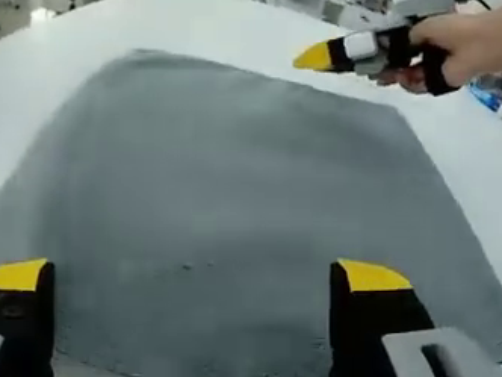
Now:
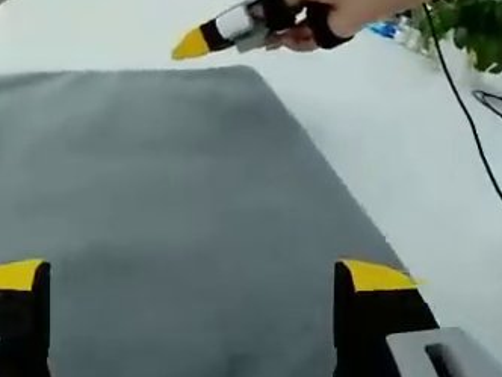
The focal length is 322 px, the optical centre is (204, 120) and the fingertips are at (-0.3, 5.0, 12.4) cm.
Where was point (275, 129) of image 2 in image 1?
[414, 162]
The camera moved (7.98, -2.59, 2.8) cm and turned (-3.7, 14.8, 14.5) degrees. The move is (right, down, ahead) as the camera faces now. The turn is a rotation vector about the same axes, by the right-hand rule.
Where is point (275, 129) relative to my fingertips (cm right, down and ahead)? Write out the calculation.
In image 1: (414, 162)
Lens distortion: too large to triangulate
Estimated depth ≈ 30.8 cm
Right of the camera ≈ 7.0 cm
Down from the camera ≈ 0.9 cm
Offset = (right, down, depth) − fingertips = (7.0, 0.9, 30.8) − (-0.3, 5.0, 12.4) = (7.3, -4.1, 18.4) cm
If I closed now, would that point be between the fingertips? no
